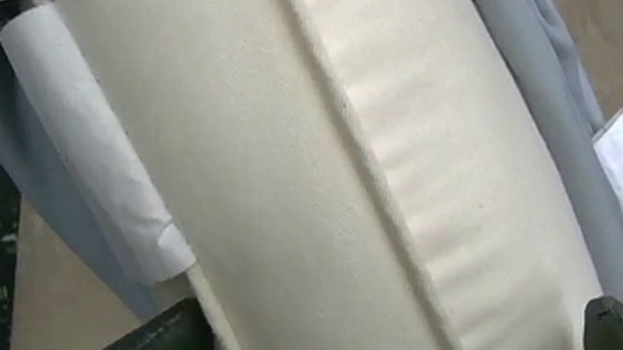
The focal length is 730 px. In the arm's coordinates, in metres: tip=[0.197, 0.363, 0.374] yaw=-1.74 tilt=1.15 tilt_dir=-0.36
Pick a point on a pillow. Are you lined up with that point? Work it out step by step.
Pillow: at (273, 21)
Going straight down, the gripper lands at: (397, 309)
Gap right in the image ≈ -0.034 m
Gap up in the image ≈ 0.042 m
Image right, in the arm's axes = (cos(yaw), sin(yaw)) = (cos(-1.74), sin(-1.74)) = (-0.168, -0.986)
Image up, in the arm's axes = (-sin(yaw), cos(yaw)) = (0.986, -0.168)
Move = gap right · image right + gap up · image up = -0.034 · (-0.168, -0.986) + 0.042 · (0.986, -0.168) = (0.047, 0.026) m
Goal = tip + move = (0.197, 0.363) + (0.047, 0.026) = (0.244, 0.389) m
Distance to move = √(0.047² + 0.026²) = 0.054 m
Lined up (within 0.02 m)? 0.054 ≥ 0.02, so no
